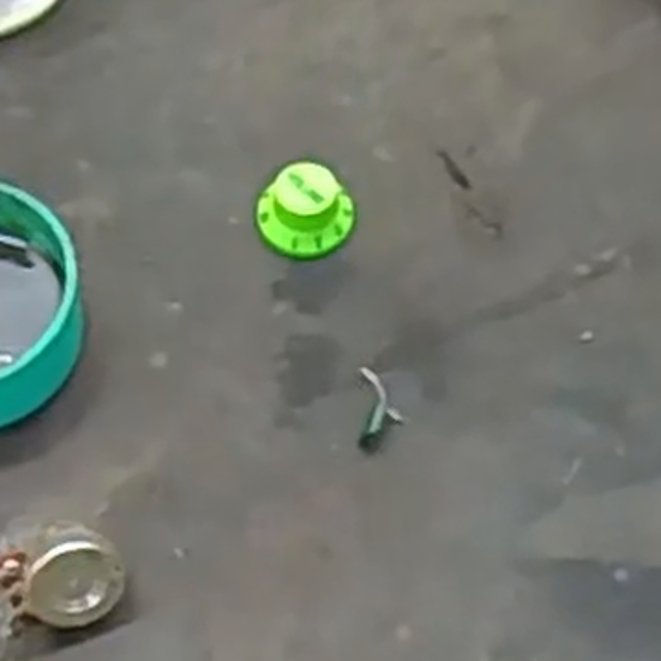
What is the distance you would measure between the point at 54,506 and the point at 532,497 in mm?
118

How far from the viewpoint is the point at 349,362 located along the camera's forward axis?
0.377 meters

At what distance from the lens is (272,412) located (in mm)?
370

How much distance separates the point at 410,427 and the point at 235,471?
1.80 inches

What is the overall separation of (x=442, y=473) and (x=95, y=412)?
3.51 inches

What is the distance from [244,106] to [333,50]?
0.032 meters

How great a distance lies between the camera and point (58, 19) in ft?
1.412

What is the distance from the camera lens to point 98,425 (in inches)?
14.37

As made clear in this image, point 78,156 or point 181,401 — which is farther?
point 78,156

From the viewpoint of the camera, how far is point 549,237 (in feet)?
1.308

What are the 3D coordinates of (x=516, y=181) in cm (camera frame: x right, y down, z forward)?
(5.0, -4.0, 40.6)

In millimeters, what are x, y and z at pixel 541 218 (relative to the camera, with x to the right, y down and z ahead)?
(56, -29, 401)

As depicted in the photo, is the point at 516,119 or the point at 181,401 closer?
the point at 181,401

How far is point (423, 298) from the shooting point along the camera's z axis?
38.7cm

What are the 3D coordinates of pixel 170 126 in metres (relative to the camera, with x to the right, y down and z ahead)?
(-0.045, -0.057, 0.412)

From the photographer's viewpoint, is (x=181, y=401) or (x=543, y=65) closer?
(x=181, y=401)

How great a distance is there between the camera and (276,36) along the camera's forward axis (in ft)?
1.406

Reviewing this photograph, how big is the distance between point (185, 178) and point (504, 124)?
9.0cm

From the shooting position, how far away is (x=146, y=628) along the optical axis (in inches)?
13.28

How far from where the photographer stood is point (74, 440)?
1.190ft
